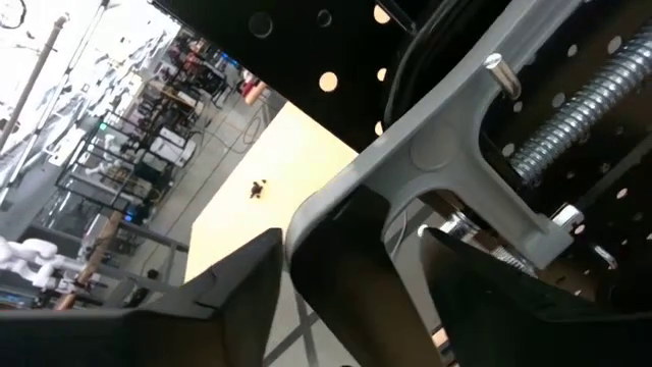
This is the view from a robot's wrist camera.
Determine whether the threaded screw at (571, 113) is within 30 millimeters of the end-effector fingertips.
no
